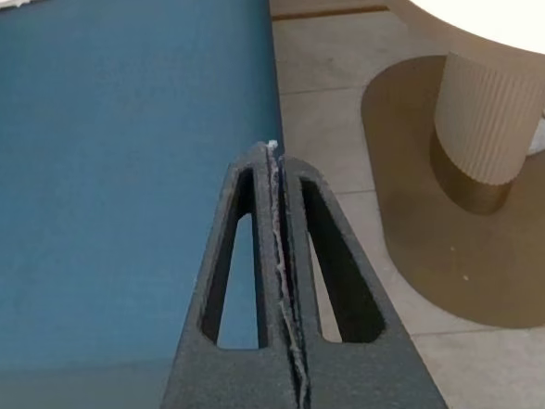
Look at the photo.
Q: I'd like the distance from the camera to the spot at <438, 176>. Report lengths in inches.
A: Looks like 49.8 in.
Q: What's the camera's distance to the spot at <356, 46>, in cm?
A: I'd say 156.3 cm.
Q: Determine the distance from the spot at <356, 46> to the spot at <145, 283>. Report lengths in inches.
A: Straight line: 44.1 in.
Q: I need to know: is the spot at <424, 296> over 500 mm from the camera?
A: yes
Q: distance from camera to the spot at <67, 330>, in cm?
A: About 57.8 cm.
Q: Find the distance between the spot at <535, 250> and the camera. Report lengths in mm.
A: About 1164 mm.
